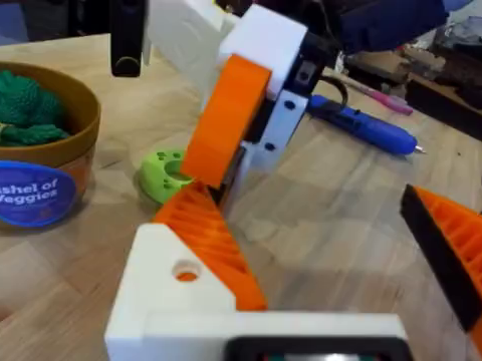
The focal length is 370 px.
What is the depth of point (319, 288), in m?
0.363
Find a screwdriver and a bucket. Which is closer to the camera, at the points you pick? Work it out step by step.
Screwdriver: pixel (367, 126), depth ~ 64.7 cm
Bucket: pixel (16, 186), depth ~ 27.4 cm
Comparison: 27.4 < 64.7
Closer: bucket
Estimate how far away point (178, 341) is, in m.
0.080
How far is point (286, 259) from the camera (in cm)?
38.3
